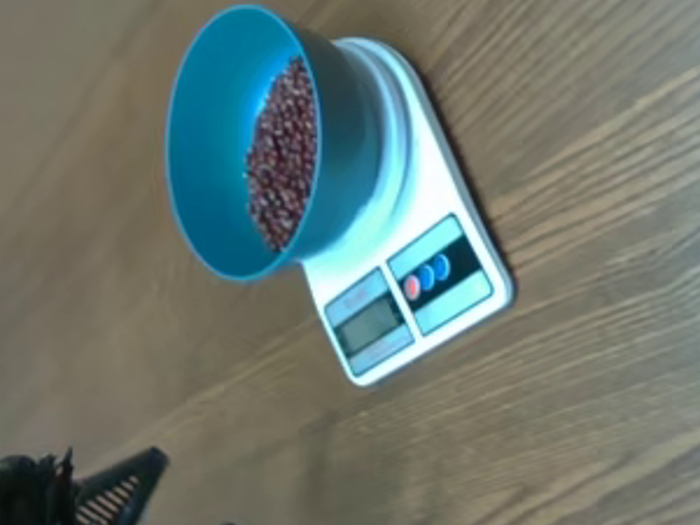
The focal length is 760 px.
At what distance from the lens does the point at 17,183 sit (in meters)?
1.015

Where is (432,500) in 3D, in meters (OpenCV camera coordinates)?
(0.056, 0.155, 0.501)

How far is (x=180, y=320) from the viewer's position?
73.5 cm

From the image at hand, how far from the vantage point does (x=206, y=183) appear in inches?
21.14

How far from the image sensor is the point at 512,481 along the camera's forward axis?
0.449 metres

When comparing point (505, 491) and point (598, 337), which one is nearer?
point (598, 337)

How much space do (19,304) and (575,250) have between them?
33.35 inches

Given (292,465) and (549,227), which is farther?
(292,465)

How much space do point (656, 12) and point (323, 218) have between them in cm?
21.0

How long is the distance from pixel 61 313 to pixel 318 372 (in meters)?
0.479

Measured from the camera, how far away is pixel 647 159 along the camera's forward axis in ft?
1.221

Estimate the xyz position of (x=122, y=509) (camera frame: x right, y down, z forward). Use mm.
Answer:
(-131, 145, 472)

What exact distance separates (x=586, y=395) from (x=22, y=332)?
842 mm

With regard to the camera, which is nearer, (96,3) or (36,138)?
(96,3)

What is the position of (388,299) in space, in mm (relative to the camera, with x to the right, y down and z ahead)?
(27, 24, 494)

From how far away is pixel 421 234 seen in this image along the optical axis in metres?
0.466

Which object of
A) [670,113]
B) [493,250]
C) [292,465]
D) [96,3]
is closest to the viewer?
[670,113]

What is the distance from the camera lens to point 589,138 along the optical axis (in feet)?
1.302

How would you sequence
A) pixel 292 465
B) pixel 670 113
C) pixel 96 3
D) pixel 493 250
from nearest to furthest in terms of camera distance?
pixel 670 113 → pixel 493 250 → pixel 292 465 → pixel 96 3

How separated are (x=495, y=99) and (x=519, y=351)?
151mm

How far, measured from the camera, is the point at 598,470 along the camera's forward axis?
0.405m

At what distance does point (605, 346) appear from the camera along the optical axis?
0.397 metres

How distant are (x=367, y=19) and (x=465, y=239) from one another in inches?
7.29
